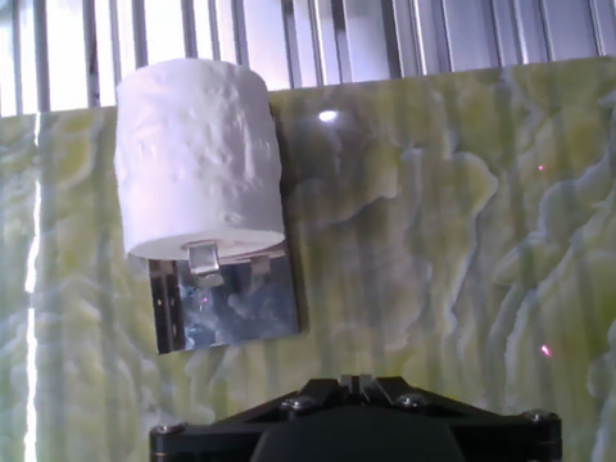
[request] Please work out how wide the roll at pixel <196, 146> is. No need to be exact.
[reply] It's about 0.10 m across.
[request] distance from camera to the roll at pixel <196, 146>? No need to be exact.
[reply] 0.33 m.
